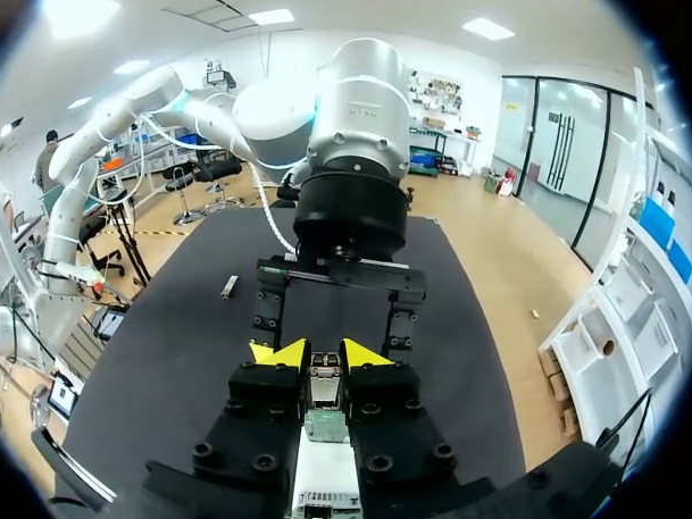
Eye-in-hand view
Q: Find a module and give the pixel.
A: (324, 383)
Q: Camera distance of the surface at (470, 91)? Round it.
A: 291 centimetres
